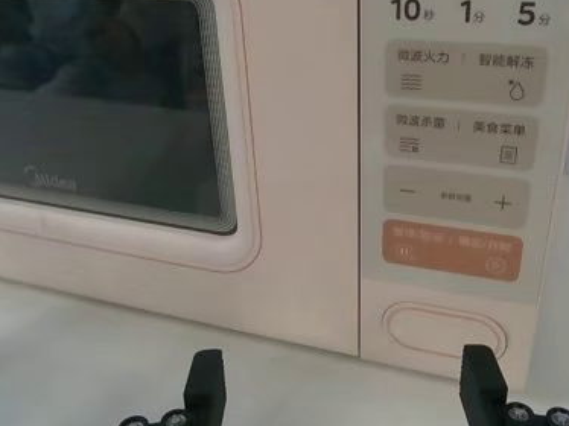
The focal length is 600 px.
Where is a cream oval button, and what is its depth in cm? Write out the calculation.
Pixel: (425, 329)
Edge pixels: (383, 321), (506, 343)
Size in the image = √((506 - 383)² + (343 - 321)²) = 125 px
Actual size ≈ 5.7 cm
Distance = focal length · actual size / size in the image = 600 · 5.7 / 125 = 27.4 cm
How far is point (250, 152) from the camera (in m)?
0.27
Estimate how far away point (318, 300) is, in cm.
29.6
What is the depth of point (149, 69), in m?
0.27
